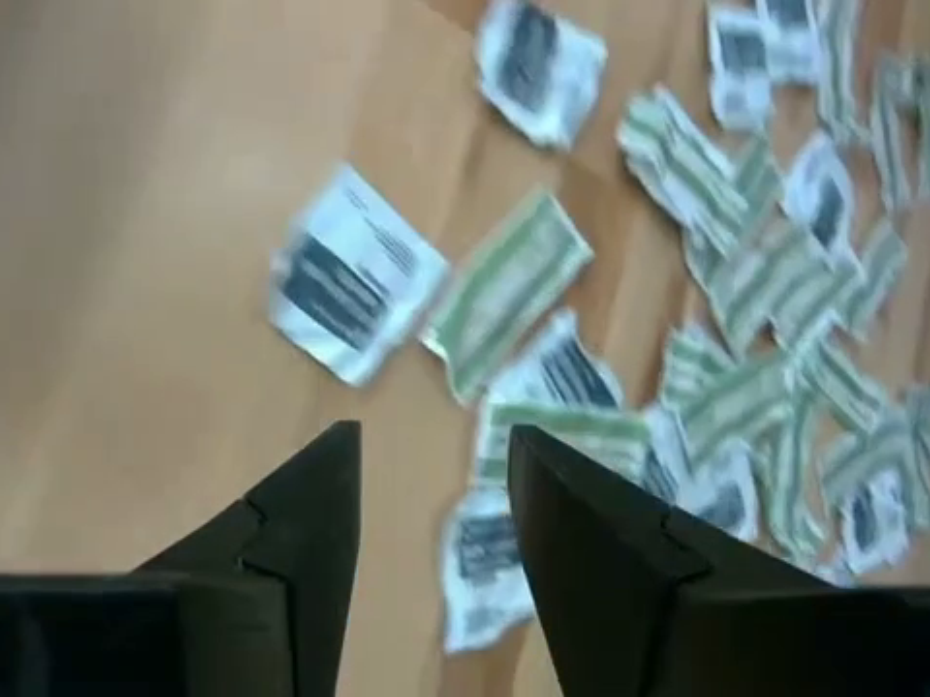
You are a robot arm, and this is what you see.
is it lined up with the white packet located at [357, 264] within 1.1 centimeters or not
No
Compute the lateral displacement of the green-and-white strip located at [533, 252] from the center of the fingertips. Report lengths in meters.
From here, 0.046 meters right.
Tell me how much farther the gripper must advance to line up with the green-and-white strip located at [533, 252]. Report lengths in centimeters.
Close to 14.3 centimeters.
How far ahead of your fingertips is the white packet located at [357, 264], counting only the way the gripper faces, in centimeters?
10.6 centimeters.
